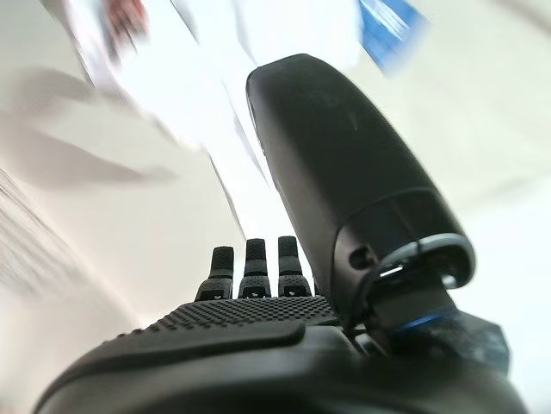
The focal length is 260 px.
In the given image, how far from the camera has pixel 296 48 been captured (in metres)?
0.357

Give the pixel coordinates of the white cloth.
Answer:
(207,103)
